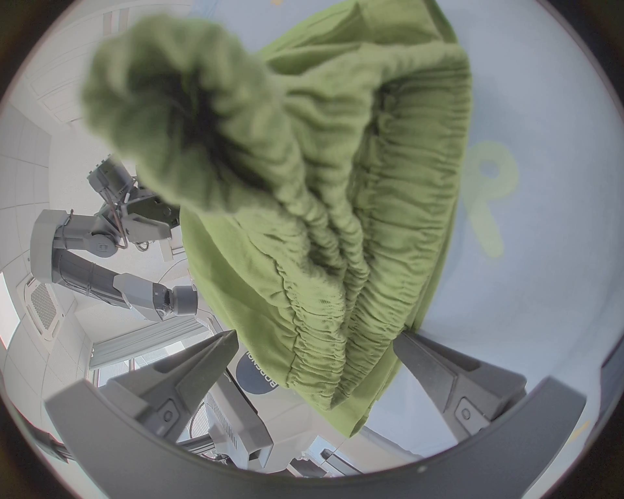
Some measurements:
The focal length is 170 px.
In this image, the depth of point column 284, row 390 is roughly 184 mm.
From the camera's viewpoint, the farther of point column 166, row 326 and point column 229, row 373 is point column 166, row 326.
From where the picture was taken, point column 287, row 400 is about 172 mm away.
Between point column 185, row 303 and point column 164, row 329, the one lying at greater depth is point column 164, row 329.
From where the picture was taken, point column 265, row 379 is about 199 mm away.
